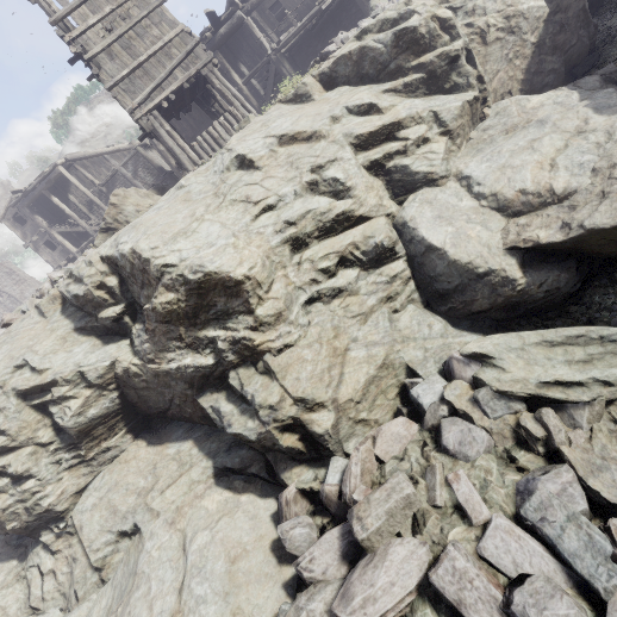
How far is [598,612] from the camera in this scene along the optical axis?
3.92 m

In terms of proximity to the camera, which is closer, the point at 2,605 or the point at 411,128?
the point at 411,128

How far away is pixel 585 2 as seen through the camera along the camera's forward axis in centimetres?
1119

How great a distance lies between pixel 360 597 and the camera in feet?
15.9

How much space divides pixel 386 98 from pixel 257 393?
8.23m

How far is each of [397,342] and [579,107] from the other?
711 centimetres

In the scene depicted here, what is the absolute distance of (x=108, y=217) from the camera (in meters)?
13.5

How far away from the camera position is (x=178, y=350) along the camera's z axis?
7923 millimetres

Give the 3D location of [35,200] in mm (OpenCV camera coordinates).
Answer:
(-21551, -8658, 31359)

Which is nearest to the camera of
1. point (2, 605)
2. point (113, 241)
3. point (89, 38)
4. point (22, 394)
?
point (113, 241)

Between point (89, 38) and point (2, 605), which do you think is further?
point (89, 38)

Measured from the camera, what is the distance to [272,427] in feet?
22.7

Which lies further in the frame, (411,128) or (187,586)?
(411,128)

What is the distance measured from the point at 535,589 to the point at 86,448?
9249mm

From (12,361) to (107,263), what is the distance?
3.35 m

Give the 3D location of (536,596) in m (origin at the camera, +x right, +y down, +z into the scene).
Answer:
(2.36, 2.95, 3.95)

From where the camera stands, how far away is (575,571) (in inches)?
161

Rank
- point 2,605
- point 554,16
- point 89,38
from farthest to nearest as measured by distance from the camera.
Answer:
point 89,38, point 554,16, point 2,605

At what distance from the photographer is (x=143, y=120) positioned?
14126 mm

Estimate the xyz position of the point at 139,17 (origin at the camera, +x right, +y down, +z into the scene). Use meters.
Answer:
(-5.96, -10.37, 13.38)

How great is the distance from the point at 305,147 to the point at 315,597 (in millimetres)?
8147

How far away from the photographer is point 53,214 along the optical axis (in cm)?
3347

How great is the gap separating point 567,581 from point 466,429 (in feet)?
6.38
